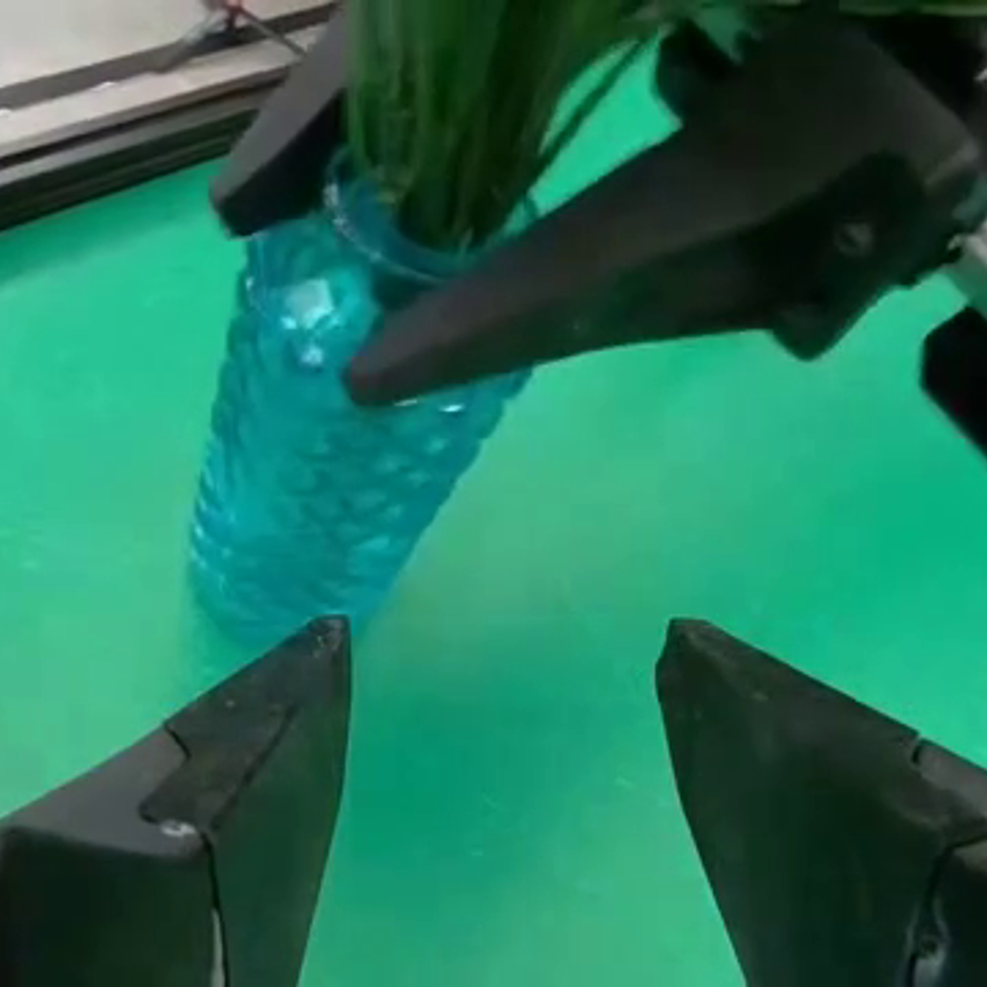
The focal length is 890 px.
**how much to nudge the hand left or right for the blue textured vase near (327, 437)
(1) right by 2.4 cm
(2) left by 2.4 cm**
(2)

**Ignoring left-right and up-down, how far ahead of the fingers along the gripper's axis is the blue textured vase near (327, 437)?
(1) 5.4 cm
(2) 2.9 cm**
(1)

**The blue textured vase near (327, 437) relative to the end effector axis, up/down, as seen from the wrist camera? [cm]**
Up by 1.3 cm

